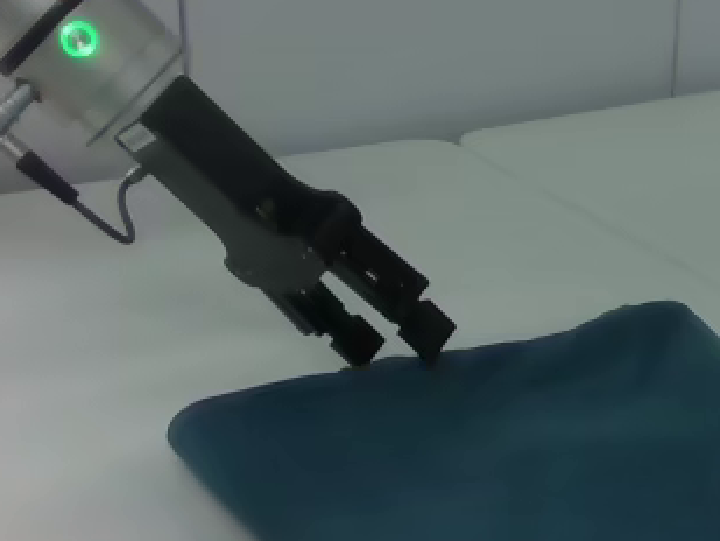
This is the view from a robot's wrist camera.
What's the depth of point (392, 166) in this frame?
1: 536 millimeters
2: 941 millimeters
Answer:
2
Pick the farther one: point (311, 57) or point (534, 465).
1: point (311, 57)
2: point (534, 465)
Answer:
1
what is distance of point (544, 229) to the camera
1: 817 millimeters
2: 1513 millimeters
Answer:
1
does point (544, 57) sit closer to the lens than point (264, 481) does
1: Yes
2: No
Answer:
2
